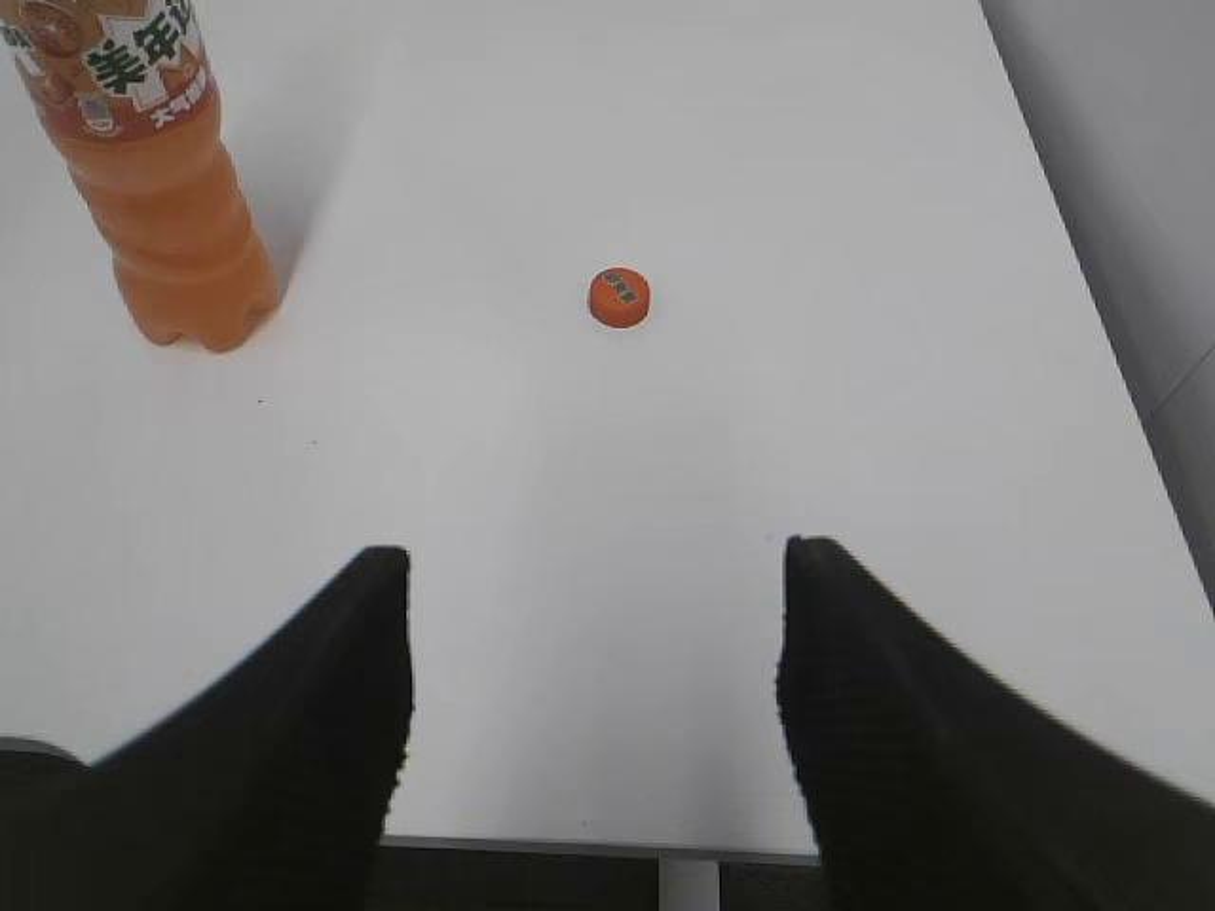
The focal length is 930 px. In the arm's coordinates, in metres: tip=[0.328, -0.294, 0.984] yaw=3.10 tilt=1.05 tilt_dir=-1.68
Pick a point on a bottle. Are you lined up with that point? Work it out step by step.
Bottle: at (162, 211)
Going straight down, the gripper lands at: (518, 898)
Error right in the picture ≈ -0.135 m
Error up in the picture ≈ 0.204 m
Picture right, in the arm's axes = (cos(yaw), sin(yaw)) = (cos(3.10), sin(3.10)) = (-0.999, 0.042)
Picture up, in the arm's axes = (-sin(yaw), cos(yaw)) = (-0.042, -0.999)
Move = error right · picture right + error up · picture up = -0.135 · (-0.999, 0.042) + 0.204 · (-0.042, -0.999) = (0.126, -0.209) m
New position = tip + move = (0.328, -0.294) + (0.126, -0.209) = (0.454, -0.503) m
Length of the move = √(0.126² + (-0.209)²) = 0.244 m
Lined up (within 0.02 m)? 0.244 ≥ 0.02, so no
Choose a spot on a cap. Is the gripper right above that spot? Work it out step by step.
Cap: at (621, 297)
Going straight down, the gripper lands at: (518, 898)
Error right in the picture ≈ 0.037 m
Error up in the picture ≈ 0.243 m
Picture right, in the arm's axes = (cos(yaw), sin(yaw)) = (cos(3.10), sin(3.10)) = (-0.999, 0.042)
Picture up, in the arm's axes = (-sin(yaw), cos(yaw)) = (-0.042, -0.999)
Move = error right · picture right + error up · picture up = 0.037 · (-0.999, 0.042) + 0.243 · (-0.042, -0.999) = (-0.047, -0.241) m
New position = tip + move = (0.328, -0.294) + (-0.047, -0.241) = (0.281, -0.535) m
Length of the move = √((-0.047)² + (-0.241)²) = 0.246 m
Lined up (within 0.02 m)? 0.246 ≥ 0.02, so no
